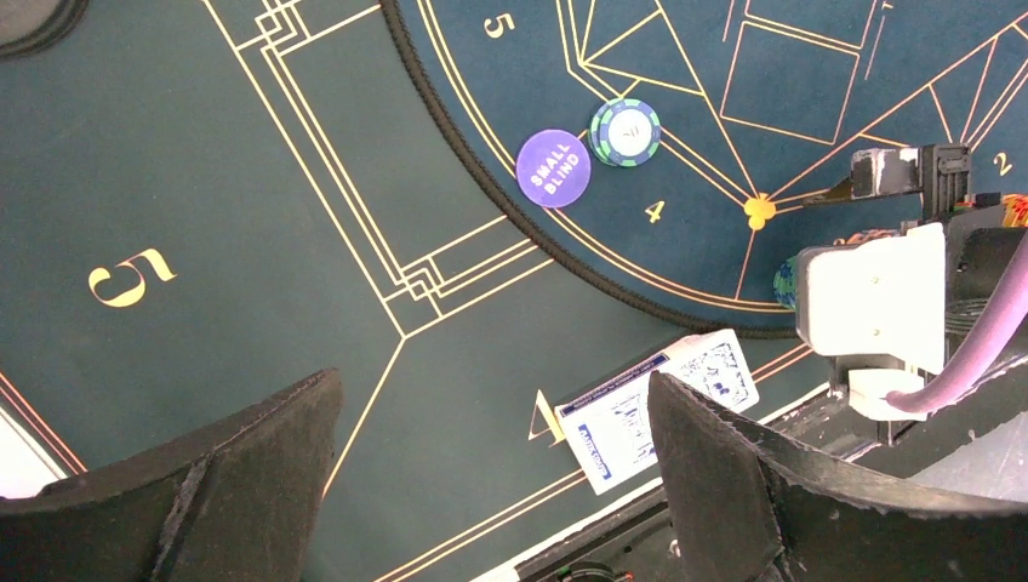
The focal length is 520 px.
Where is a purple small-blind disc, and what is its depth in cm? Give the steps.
Pixel: (554, 163)
Edge pixels: (552, 129), (552, 207)
Span in the image = 207 - 129 = 78 px
Actual span ≈ 4.8 cm
Distance from the camera = focal length × actual span / span in the image = 520 × 4.8 / 78 = 32.0 cm
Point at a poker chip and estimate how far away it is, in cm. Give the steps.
Pixel: (626, 121)
Edge pixels: (590, 132), (660, 132)
Span in the image = 660 - 590 = 70 px
Actual span ≈ 4.3 cm
Distance from the camera = focal length × actual span / span in the image = 520 × 4.3 / 70 = 31.9 cm
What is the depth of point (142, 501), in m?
0.068
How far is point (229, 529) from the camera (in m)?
0.089
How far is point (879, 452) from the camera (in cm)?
42.2
